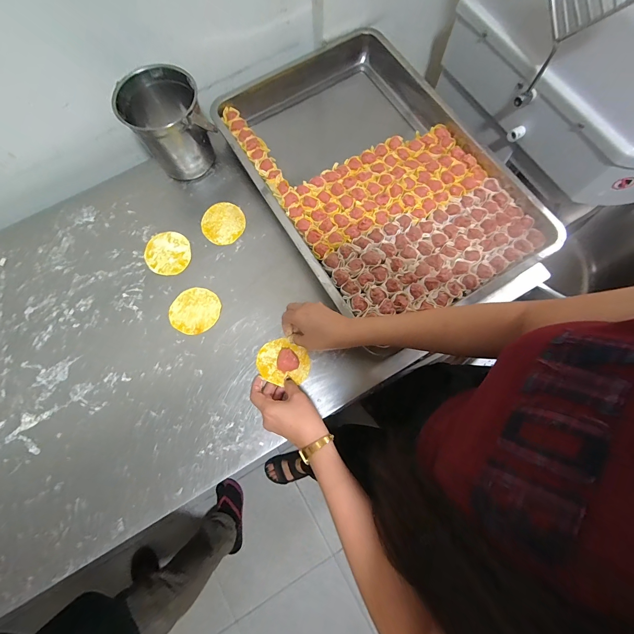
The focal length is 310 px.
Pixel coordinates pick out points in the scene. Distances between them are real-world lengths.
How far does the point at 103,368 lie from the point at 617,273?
4.184 feet

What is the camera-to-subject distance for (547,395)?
195 mm

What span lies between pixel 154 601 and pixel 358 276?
867mm

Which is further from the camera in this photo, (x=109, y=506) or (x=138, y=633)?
(x=138, y=633)

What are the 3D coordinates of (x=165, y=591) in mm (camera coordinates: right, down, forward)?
(-360, 653, 738)

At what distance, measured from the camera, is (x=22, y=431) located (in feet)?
1.611

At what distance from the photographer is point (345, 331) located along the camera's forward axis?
0.433 meters

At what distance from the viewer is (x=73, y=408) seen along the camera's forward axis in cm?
49.9

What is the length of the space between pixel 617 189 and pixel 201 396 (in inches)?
32.96

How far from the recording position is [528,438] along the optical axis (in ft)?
0.620

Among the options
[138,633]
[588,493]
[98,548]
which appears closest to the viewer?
[588,493]

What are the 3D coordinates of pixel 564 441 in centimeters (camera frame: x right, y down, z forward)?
(14.0, 7.1, 17.6)

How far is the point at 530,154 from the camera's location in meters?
0.654

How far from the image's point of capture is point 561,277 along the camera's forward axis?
943 millimetres

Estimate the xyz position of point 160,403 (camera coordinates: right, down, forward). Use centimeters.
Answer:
(-25.2, 13.9, 50.0)

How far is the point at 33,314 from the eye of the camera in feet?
1.790

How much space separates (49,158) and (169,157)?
0.226m

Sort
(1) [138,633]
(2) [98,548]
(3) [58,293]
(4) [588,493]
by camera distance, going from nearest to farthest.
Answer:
(4) [588,493] < (2) [98,548] < (3) [58,293] < (1) [138,633]

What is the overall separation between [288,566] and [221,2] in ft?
5.041

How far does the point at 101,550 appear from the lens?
445mm

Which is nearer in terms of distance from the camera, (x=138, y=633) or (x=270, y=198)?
(x=270, y=198)

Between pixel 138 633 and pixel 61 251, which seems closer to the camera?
pixel 61 251

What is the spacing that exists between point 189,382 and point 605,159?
2.662 ft
